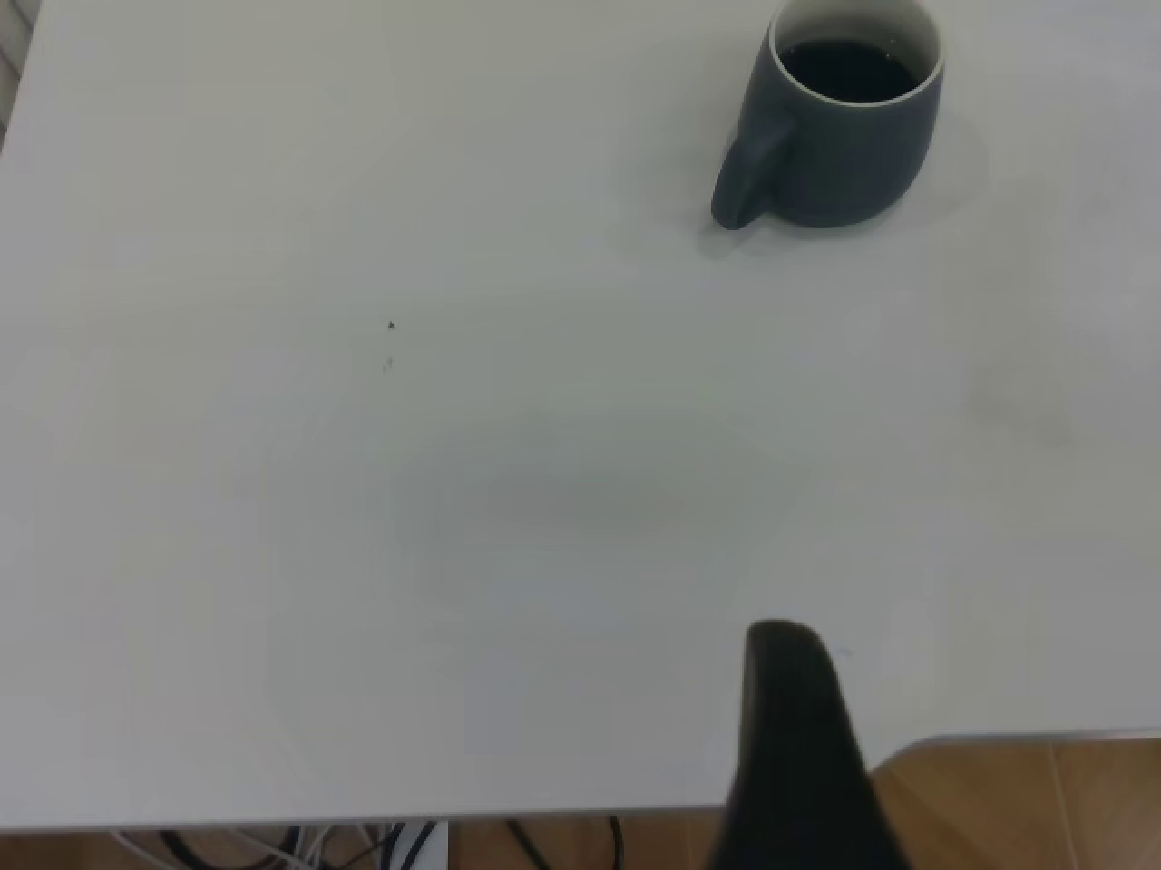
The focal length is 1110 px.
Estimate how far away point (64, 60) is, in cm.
62.8
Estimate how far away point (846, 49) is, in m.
0.55
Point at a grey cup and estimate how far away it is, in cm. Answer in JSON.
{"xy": [849, 109], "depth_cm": 48.5}
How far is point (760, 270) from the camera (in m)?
0.56
